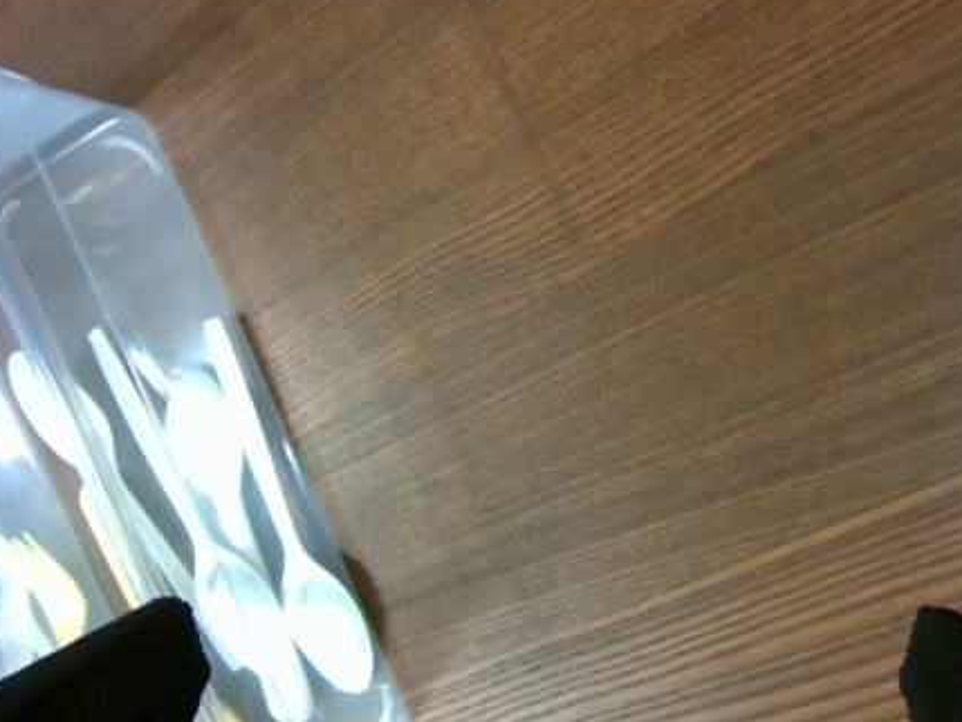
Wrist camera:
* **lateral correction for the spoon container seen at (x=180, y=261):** Left by 6.2 inches
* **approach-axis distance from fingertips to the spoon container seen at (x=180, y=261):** 8.7 inches
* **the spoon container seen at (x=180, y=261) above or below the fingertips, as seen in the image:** Above
